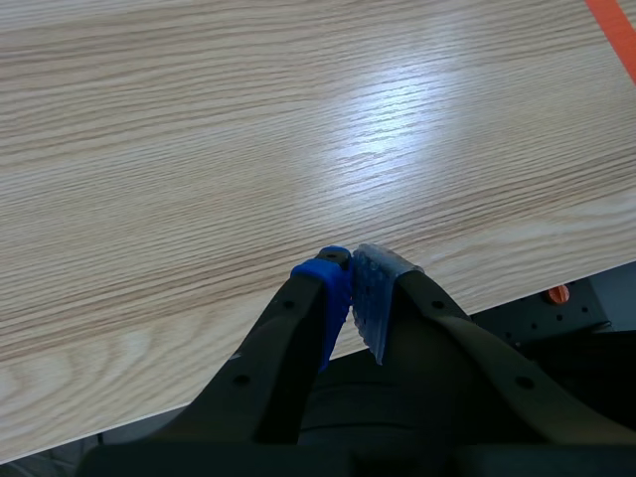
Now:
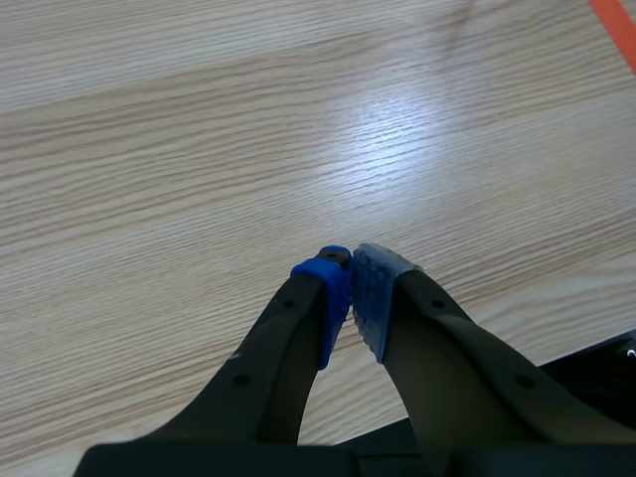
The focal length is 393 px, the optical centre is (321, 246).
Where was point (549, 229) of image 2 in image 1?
[510, 174]
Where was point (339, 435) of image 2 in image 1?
hidden
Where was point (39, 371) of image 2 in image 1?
out of view
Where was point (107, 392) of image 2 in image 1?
[45, 314]
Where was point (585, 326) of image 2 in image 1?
[542, 270]
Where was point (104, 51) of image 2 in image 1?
out of view
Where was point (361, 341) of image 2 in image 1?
hidden
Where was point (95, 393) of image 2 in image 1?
[32, 314]
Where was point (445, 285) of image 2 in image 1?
[401, 224]
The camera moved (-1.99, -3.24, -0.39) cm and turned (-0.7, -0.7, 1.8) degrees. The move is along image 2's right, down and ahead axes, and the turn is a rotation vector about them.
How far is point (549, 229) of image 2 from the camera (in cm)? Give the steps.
Match in image 1: (510, 174)
Lens distortion: small
With the camera's turn undone = (510, 174) rotated by (0.7, 0.7, -1.8) degrees = (514, 163)
Parallax in y = 163 − 229 = -66 px
Pixels from centre = 163 − 246 = -83 px
Depth = (focal length × move down − pixels from centre × move ahead) ÷ parallax = (393 × (-3.24) − (-83) × (-0.39)) ÷ (-66) = (-1273.32 − 32.37) ÷ (-66) = -1305.69 ÷ (-66) = 19.8 cm
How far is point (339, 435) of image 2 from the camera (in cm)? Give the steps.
Match in image 1: hidden, so can't triangulate
Estimated depth ≈ 16.6 cm
